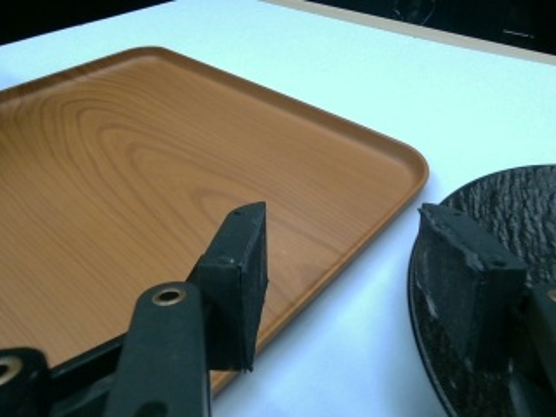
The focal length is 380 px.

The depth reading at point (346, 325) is 177 millimetres.
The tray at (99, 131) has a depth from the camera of 329 millimetres.
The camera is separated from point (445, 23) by 1516 millimetres.
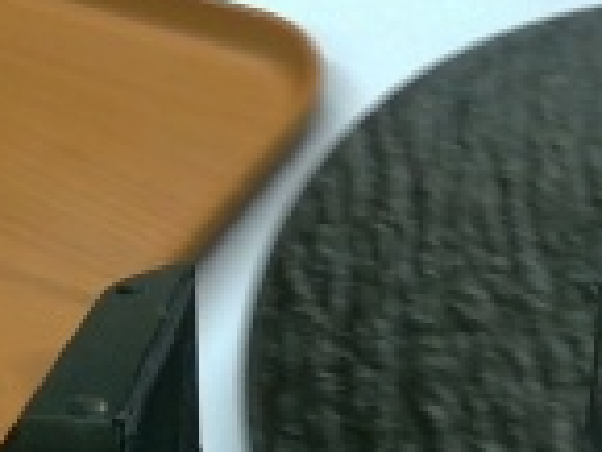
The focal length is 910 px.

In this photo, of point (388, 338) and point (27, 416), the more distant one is point (388, 338).
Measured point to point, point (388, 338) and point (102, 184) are 96 millimetres apart.
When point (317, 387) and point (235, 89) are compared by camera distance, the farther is point (235, 89).
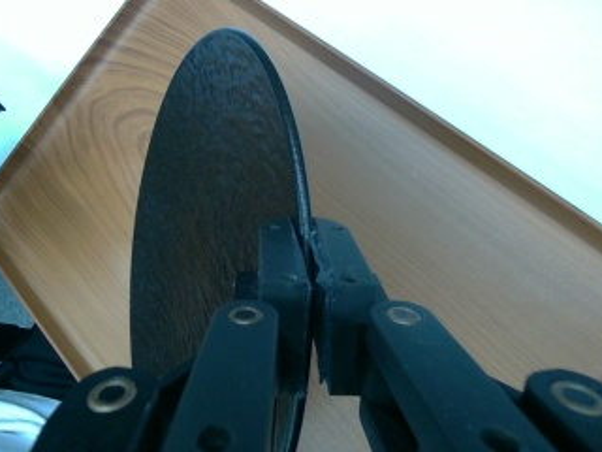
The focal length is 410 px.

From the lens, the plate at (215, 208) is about 167 millimetres away.
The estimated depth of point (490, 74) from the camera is 233 millimetres.
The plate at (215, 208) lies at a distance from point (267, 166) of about 43 millimetres.
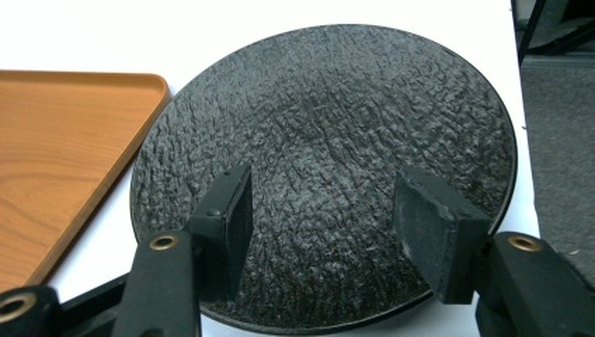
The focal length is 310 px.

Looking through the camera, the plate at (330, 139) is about 184 millimetres away.
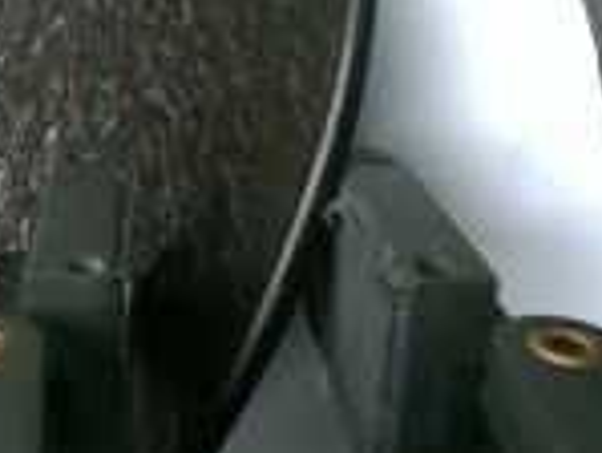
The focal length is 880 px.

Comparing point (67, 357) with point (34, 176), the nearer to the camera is point (67, 357).
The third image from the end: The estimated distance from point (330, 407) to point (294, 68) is 202 millimetres.
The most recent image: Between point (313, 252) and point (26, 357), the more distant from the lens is point (313, 252).
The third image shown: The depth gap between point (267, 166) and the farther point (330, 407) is 90 millimetres.
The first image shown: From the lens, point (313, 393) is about 156 millimetres away.
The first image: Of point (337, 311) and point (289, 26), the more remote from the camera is point (289, 26).
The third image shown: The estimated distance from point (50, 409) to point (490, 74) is 422 millimetres.
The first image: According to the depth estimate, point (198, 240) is 222 millimetres from the camera.
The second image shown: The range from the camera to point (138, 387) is 76 millimetres.
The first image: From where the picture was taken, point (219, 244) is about 82 millimetres away.
